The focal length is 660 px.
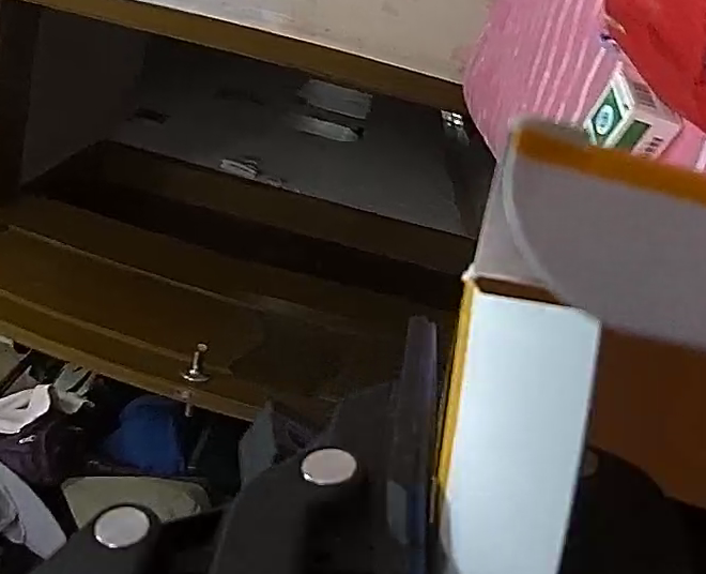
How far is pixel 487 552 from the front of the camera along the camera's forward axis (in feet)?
0.216

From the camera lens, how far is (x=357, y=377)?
1.656 meters

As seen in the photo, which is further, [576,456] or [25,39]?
[25,39]

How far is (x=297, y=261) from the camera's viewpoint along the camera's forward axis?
2.993 metres

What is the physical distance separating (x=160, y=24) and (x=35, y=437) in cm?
118.4

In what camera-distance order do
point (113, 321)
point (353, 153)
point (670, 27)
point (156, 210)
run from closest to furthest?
point (670, 27) → point (113, 321) → point (156, 210) → point (353, 153)

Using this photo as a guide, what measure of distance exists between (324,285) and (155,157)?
124.8 centimetres

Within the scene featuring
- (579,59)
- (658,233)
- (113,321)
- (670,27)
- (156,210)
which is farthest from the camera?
(156,210)

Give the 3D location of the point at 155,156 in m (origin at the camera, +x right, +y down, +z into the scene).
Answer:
(-0.946, -0.585, 2.992)

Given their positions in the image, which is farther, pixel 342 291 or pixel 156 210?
pixel 156 210

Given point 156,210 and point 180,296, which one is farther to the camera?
point 156,210

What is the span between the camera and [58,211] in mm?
2241

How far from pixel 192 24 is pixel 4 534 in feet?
4.720

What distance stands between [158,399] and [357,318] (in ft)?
2.370

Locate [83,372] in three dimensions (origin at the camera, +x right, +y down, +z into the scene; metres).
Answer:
(-0.667, 0.226, 1.536)

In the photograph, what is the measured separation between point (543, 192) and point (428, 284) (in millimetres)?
2979

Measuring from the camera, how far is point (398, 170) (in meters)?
3.791

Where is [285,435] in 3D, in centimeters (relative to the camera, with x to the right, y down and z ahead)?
(-3.5, 7.6, 33.0)

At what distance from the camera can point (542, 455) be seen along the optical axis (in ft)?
0.209

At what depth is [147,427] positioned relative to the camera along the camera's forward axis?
58.91 inches

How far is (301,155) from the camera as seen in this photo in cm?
355.2

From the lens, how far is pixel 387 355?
1.840 meters

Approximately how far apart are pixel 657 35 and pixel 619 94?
88mm
